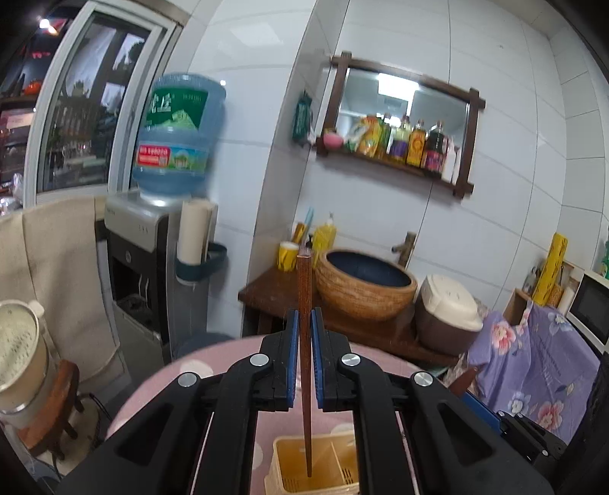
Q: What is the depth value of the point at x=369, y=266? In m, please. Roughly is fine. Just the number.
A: 0.99
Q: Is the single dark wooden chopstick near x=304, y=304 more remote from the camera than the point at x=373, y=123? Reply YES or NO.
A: NO
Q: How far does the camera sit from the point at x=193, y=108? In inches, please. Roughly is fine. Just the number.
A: 20
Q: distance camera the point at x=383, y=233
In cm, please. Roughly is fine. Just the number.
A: 104
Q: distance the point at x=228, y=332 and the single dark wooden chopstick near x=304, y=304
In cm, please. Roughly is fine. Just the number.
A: 91
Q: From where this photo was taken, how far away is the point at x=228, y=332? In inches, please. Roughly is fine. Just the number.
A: 36
